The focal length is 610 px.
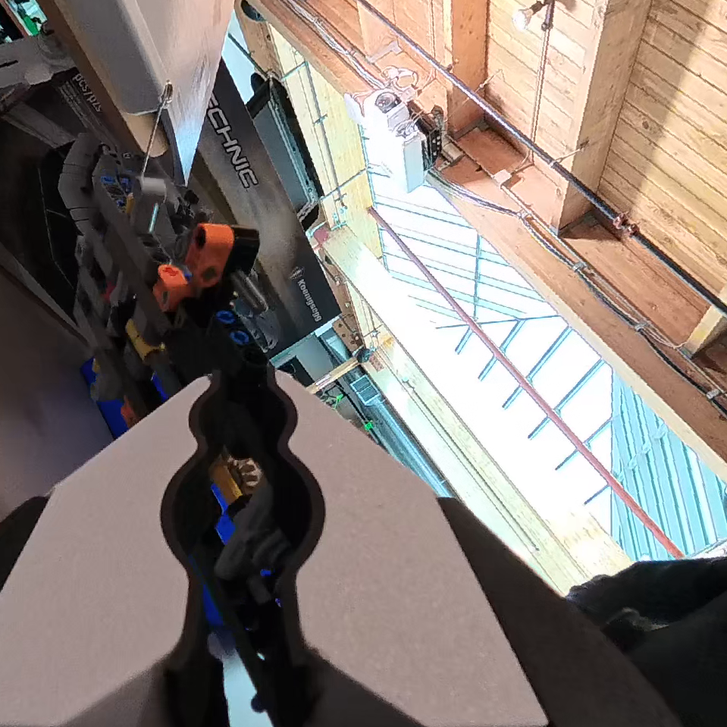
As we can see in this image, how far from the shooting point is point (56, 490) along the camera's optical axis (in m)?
0.086

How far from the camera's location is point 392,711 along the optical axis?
62mm

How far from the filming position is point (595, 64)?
12.345 feet

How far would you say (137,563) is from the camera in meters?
0.075

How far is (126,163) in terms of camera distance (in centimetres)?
55.2

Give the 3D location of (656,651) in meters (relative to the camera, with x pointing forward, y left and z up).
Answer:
(0.530, -0.232, -0.242)

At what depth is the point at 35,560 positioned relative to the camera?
0.073m

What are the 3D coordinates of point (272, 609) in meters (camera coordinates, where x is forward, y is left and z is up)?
(0.134, 0.022, -0.058)

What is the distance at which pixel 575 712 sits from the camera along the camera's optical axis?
66 mm

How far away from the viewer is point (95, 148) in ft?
1.773

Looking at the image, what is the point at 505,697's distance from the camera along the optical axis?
66 millimetres
